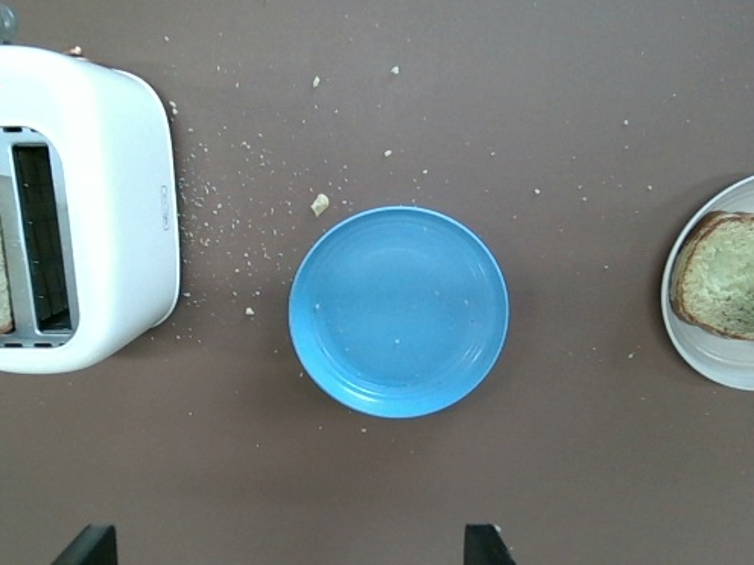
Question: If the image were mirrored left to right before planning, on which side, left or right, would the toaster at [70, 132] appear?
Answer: right

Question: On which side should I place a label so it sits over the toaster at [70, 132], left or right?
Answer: left

